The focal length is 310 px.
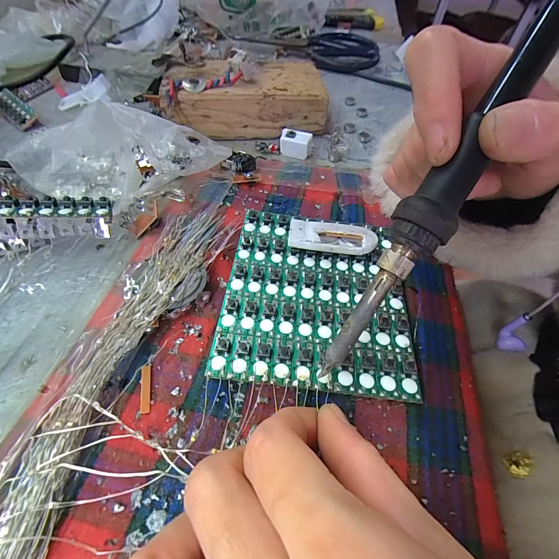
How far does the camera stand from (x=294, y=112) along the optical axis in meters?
0.274

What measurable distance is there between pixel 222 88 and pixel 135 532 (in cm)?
29.3

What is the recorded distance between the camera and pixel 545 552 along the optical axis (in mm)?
158

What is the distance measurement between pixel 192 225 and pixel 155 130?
7.4cm

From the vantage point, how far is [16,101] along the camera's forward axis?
0.289 meters

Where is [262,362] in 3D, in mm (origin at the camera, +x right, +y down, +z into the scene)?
(-7, 38, 140)

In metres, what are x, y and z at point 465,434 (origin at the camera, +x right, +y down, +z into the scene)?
(0.083, 0.069, 0.138)

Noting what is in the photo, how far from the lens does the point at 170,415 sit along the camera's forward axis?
13.7 centimetres

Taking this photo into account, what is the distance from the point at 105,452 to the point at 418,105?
184 millimetres

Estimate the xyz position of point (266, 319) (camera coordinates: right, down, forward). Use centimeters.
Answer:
(-0.6, 2.0, 15.4)

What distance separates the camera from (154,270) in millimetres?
168

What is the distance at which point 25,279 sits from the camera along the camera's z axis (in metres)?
0.180

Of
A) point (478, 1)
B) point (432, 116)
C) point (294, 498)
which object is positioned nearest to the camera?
point (294, 498)

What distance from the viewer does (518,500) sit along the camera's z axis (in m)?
0.173

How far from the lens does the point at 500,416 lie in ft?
0.719

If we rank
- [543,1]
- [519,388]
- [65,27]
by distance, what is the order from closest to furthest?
[519,388] → [65,27] → [543,1]

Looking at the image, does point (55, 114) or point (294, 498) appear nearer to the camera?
point (294, 498)

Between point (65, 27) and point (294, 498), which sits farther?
point (65, 27)

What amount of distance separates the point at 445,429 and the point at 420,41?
0.518 ft

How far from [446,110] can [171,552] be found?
0.518 feet

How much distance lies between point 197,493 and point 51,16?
559 millimetres

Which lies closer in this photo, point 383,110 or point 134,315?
point 134,315

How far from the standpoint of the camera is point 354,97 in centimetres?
36.3
